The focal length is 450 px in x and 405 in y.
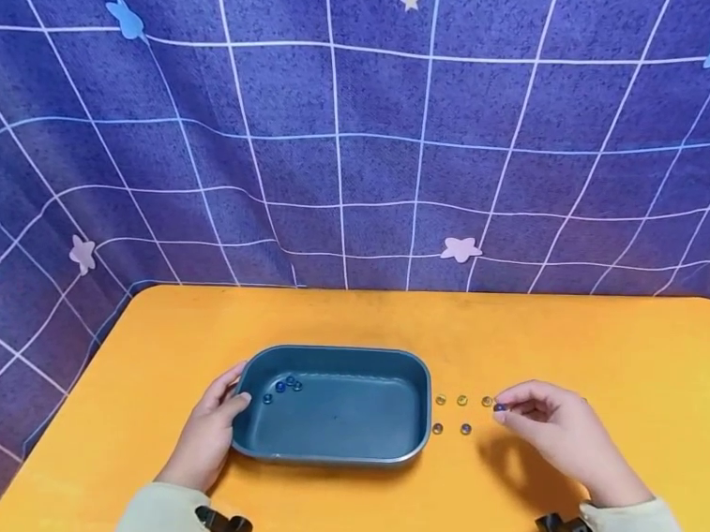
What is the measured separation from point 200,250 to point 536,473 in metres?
0.599

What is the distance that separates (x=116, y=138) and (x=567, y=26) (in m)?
0.534

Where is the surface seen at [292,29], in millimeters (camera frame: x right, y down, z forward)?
(-63, -268, 463)

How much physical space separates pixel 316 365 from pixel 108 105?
448mm

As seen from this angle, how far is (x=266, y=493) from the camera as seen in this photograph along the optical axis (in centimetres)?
52.7

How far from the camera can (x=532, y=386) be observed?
1.520 ft

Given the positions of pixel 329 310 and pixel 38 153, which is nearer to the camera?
pixel 38 153

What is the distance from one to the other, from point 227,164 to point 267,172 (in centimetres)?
6.1

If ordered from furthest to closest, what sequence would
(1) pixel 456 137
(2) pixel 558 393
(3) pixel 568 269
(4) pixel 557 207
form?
(3) pixel 568 269
(4) pixel 557 207
(1) pixel 456 137
(2) pixel 558 393

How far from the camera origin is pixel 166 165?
61.3 cm

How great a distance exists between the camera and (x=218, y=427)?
1.667 ft

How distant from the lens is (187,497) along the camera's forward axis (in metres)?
0.458

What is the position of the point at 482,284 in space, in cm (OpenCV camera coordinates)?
(21.7, 3.5, 74.3)

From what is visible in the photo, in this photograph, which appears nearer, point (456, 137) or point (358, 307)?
point (456, 137)

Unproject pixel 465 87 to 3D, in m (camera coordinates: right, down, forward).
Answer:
(0.116, -0.207, 0.463)

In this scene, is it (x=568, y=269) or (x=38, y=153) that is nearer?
(x=38, y=153)

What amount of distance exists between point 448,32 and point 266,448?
21.82 inches

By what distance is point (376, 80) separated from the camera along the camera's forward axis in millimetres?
484

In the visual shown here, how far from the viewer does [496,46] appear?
42.7 cm

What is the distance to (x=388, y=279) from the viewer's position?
2.433 feet

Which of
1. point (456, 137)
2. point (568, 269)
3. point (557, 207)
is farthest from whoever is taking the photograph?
point (568, 269)

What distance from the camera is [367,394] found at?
2.017ft

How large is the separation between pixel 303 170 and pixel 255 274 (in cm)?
26.4
